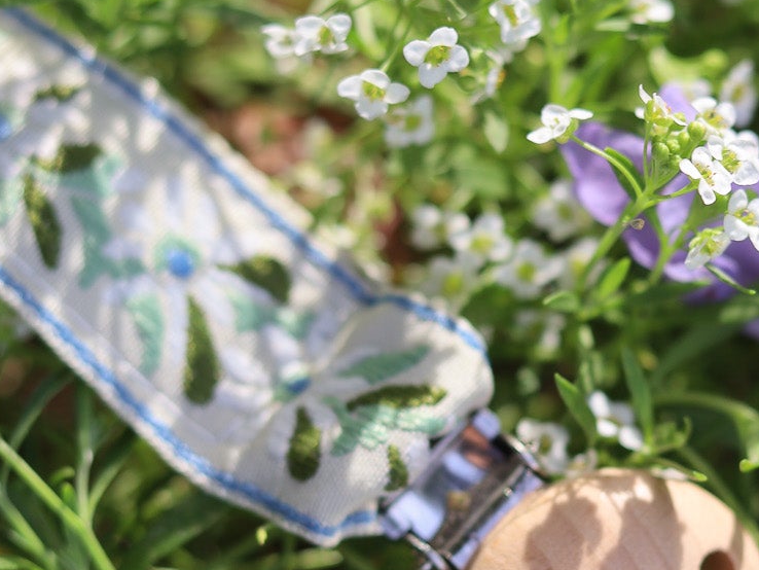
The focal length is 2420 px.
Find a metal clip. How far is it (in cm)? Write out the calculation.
Location: (462, 493)
Endpoints: (413, 547), (513, 436)
Apparent span = sqrt((513 - 413)^2 + (547 - 436)^2) = 149 px
Real span ≈ 1.7 cm
Distance from the camera = focal length * real span / apparent span = 2420 * 1.7 / 149 = 27.6 cm
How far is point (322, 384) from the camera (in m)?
0.279
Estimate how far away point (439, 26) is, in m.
0.274
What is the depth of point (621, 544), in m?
0.266
